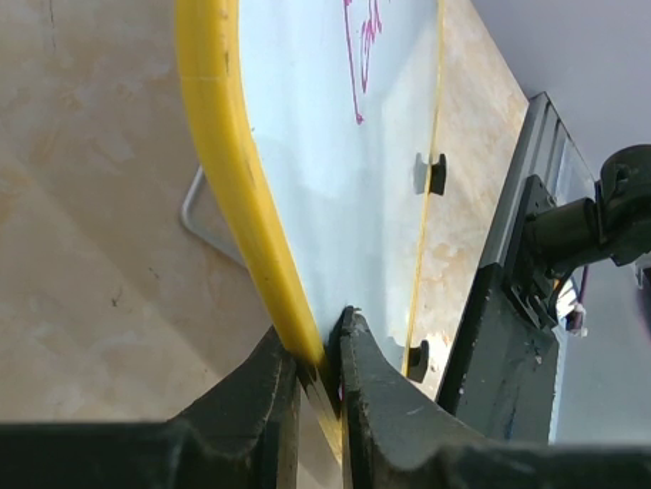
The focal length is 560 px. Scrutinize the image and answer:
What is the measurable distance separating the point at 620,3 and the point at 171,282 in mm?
668

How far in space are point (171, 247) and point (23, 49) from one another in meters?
0.102

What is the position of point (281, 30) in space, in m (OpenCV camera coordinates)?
(-0.006, -0.031, 0.082)

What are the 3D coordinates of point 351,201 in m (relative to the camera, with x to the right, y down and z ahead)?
(0.006, -0.011, 0.142)

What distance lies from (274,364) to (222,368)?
15.4 centimetres

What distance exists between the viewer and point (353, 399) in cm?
9.0

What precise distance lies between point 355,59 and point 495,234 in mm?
419

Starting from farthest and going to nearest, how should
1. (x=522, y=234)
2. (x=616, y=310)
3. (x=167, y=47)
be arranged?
(x=616, y=310), (x=522, y=234), (x=167, y=47)

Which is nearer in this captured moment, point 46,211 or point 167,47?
point 46,211

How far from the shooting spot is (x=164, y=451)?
3.6cm

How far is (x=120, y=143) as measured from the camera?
24.9 cm

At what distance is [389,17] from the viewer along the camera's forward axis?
17.5 cm

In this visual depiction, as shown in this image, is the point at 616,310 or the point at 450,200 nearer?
the point at 450,200

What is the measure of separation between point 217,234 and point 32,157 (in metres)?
0.089

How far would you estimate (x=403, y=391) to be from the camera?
0.306ft

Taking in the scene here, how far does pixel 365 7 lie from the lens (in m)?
0.140

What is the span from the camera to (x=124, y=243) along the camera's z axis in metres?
0.235

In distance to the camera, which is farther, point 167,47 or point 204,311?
point 167,47

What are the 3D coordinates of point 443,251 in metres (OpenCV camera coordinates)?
(0.093, 0.006, 0.440)

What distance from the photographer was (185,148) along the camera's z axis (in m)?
0.275

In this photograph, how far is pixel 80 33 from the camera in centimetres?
25.0

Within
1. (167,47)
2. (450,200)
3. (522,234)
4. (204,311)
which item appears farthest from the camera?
(522,234)

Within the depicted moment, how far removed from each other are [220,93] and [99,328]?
177mm
